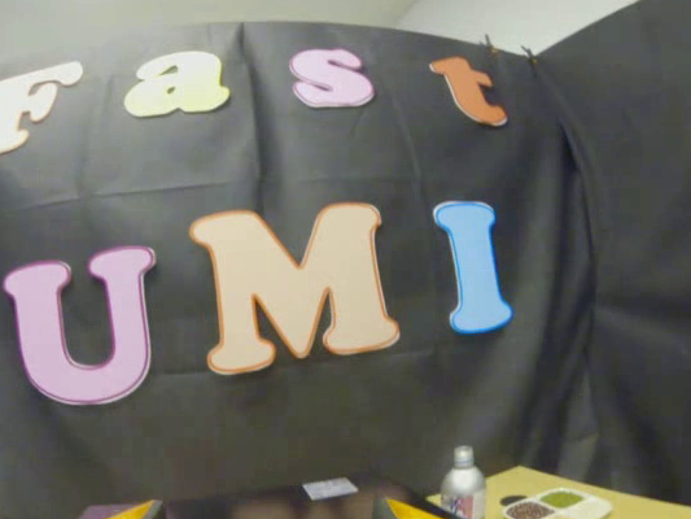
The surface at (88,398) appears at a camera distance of 55.9 cm.
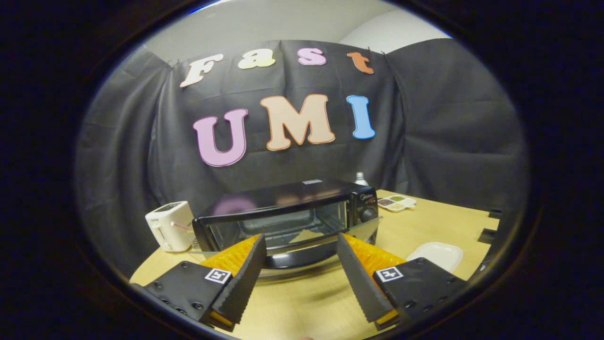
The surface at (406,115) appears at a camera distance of 80.3 cm.
